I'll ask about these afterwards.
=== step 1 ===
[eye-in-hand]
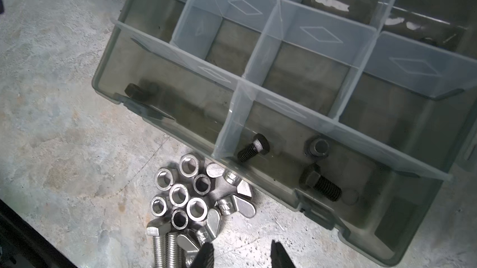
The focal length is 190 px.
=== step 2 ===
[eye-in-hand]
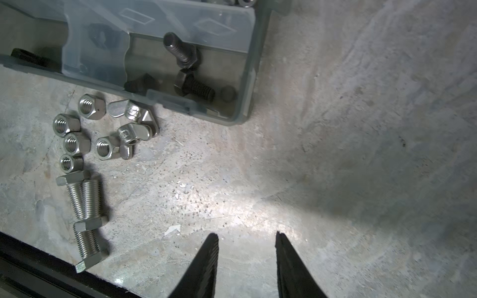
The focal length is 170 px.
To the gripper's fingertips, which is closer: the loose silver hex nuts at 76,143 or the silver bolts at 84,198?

silver bolts

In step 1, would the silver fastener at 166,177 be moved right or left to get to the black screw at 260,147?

right

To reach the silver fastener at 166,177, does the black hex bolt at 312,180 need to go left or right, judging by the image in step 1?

left

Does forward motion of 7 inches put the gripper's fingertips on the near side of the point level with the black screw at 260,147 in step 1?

No.

